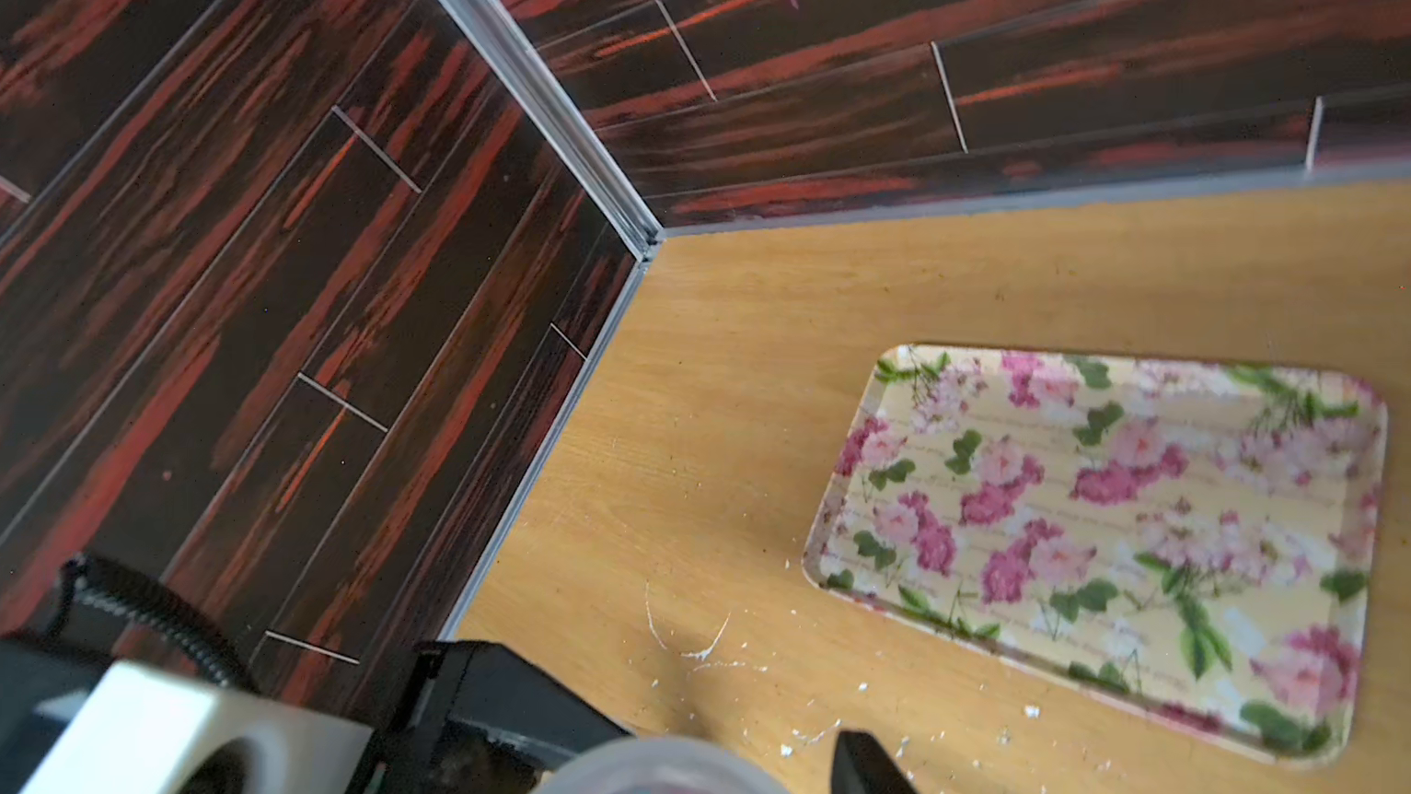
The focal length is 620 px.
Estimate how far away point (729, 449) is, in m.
0.61
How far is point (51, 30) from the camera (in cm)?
47.3
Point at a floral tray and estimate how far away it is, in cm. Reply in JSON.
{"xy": [1117, 519], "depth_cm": 39.3}
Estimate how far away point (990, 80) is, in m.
0.50
